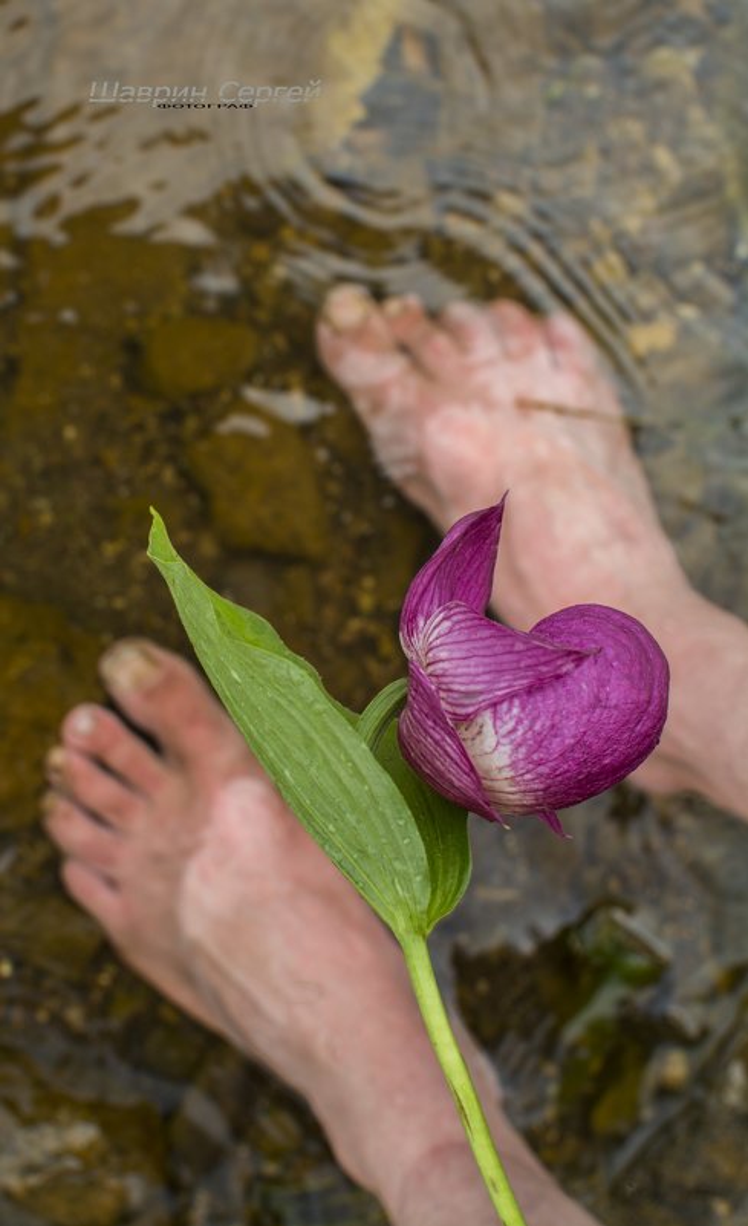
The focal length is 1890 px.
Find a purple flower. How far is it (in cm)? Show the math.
Position in the image: (522, 691)
Edges: (412, 590), (620, 779)
Span in pixels = √((620 − 412)² + (779 − 590)²) = 281 px
Real span ≈ 6.0 cm
Depth = focal length × real span / span in pixels = 1890 × 6.0 / 281 = 40.4 cm
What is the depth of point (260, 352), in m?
0.772
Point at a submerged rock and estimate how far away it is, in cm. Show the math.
Position in the image: (262, 490)
Edges: (216, 433), (317, 559)
Span in pixels = √((317 − 216)² + (559 − 433)²) = 161 px
Real span ≈ 6.6 cm
Depth = focal length × real span / span in pixels = 1890 × 6.6 / 161 = 77.5 cm
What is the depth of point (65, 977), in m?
0.768
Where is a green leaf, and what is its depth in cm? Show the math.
Position in the image: (305, 746)
Edges: (152, 528), (424, 923)
Span in pixels = √((424 − 152)² + (923 − 528)²) = 480 px
Real span ≈ 11.1 cm
Depth = focal length × real span / span in pixels = 1890 × 11.1 / 480 = 43.7 cm
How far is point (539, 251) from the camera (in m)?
0.793
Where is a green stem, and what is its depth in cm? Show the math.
Position in the image: (459, 1081)
Edges: (407, 937), (511, 1225)
Span in pixels = √((511 − 407)² + (1225 − 937)²) = 306 px
Real span ≈ 6.8 cm
Depth = focal length × real span / span in pixels = 1890 × 6.8 / 306 = 42.0 cm
